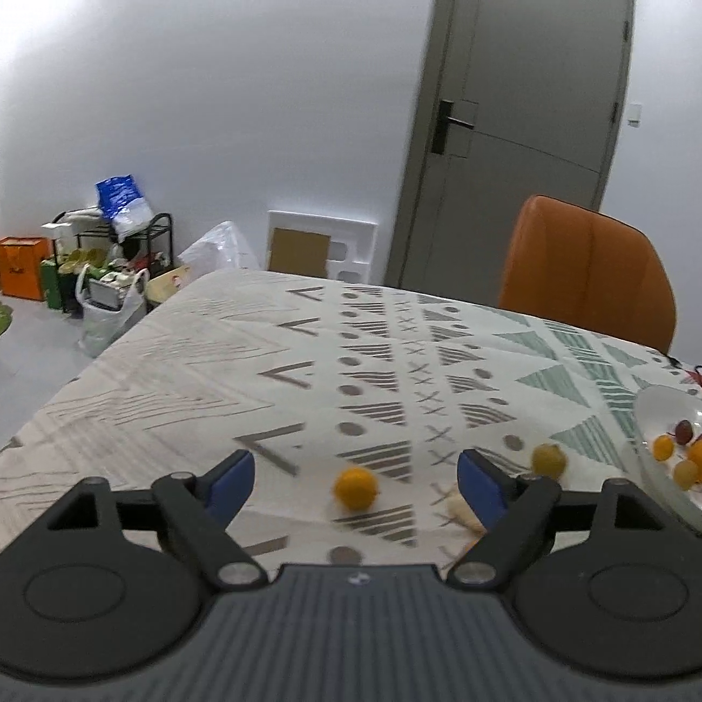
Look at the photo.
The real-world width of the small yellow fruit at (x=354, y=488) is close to 2.4 centimetres.
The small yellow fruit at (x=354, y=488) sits 20.9 centimetres from the camera.
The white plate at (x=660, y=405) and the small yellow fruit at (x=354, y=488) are 31.5 centimetres apart.
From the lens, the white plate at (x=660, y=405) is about 31.1 centimetres away.
